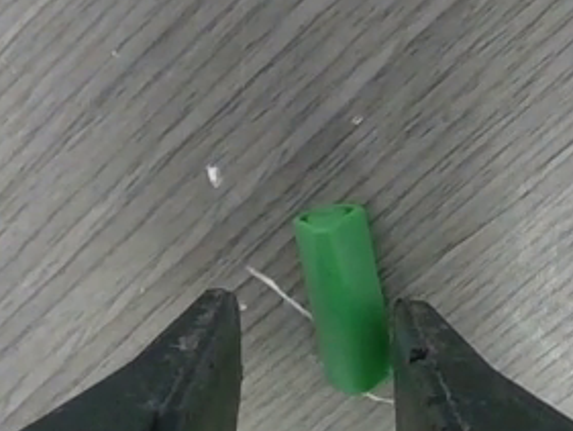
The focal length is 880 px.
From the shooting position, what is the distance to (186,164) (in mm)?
151

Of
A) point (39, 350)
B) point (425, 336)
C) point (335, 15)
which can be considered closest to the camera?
point (425, 336)

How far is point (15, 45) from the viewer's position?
0.148m

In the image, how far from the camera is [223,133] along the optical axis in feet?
0.487

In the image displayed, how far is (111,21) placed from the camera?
14.5 cm

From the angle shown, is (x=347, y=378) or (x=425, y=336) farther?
(x=347, y=378)

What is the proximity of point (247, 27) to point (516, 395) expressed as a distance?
0.075 m

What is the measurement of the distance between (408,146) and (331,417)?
0.172 feet

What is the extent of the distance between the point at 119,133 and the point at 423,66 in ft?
0.171

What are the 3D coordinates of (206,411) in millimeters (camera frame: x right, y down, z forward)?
(-9, 23, 104)

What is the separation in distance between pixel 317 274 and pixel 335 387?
25 mm

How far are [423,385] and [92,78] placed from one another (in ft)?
0.263

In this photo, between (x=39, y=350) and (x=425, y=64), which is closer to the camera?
(x=425, y=64)

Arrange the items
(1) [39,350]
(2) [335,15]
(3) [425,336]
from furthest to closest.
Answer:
(1) [39,350] → (2) [335,15] → (3) [425,336]

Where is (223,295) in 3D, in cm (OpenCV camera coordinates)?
(-1.0, 1.3, 14.1)

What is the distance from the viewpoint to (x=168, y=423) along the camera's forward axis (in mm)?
88

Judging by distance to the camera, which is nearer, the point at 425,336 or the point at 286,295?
the point at 425,336

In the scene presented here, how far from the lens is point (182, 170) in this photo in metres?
0.151

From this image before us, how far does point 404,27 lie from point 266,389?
69 mm

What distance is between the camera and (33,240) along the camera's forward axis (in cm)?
15.8

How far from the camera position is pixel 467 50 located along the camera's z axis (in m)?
0.140

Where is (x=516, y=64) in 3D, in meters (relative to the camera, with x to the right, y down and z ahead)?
(0.037, -0.024, 0.139)

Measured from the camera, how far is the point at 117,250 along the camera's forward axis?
0.515 feet
